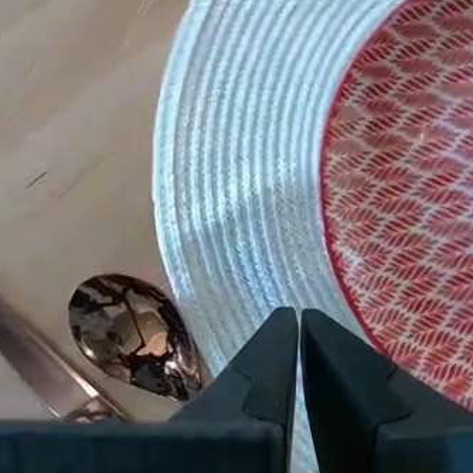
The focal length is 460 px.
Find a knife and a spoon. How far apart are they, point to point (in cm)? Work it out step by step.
Knife: at (78, 402), depth ≈ 19.6 cm
Spoon: at (132, 339), depth ≈ 17.9 cm
Difference across the image ≈ 4.2 cm
Depth difference = 19.6 − 17.9 = 1.7 cm
Straight-line distance = √(difference across the image² + depth difference²) = √(4.2² + 1.7²) = 4.5 cm
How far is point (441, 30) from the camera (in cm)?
20.0
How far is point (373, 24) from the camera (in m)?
0.208
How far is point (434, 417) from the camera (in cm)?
6.0
